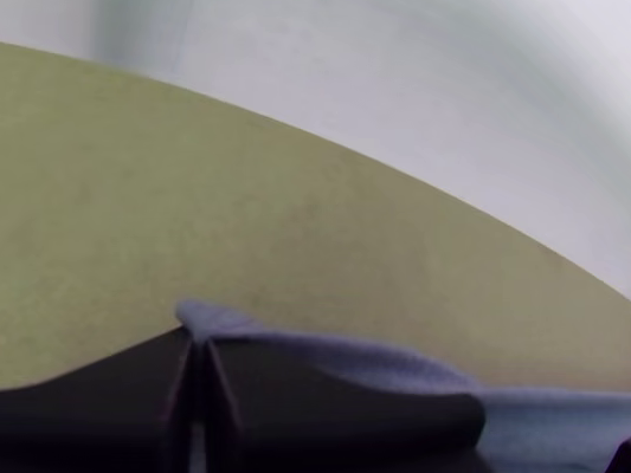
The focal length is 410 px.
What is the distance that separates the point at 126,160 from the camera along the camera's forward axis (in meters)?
0.208

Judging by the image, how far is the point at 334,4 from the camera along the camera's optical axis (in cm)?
27.6

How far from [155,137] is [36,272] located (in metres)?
0.110

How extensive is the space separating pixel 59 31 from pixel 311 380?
35.3 centimetres

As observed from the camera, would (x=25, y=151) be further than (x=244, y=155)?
No

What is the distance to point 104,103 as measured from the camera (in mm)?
221

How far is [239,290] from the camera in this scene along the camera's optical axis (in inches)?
7.95

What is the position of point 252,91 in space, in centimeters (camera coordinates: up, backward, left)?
(12.7, -34.1, 5.1)

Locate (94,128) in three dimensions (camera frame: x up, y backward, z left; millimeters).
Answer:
(65, -208, 127)

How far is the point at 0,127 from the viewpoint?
17.8 centimetres

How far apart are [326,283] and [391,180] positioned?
0.374 feet

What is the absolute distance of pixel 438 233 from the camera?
0.984 feet

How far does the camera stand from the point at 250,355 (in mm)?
77

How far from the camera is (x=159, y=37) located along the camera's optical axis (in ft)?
0.949

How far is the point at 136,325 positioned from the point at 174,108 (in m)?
0.147

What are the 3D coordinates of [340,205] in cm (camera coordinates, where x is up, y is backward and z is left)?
(2.0, -26.5, -1.6)

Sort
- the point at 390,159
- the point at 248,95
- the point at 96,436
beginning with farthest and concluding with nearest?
the point at 390,159 > the point at 248,95 > the point at 96,436

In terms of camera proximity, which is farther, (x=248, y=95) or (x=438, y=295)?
(x=248, y=95)

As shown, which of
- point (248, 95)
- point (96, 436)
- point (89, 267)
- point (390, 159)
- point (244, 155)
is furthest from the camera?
point (390, 159)

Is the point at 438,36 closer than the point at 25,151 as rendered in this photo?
No

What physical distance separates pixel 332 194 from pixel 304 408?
22.2cm

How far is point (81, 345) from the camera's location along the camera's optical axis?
15.0cm

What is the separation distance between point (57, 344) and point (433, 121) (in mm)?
352
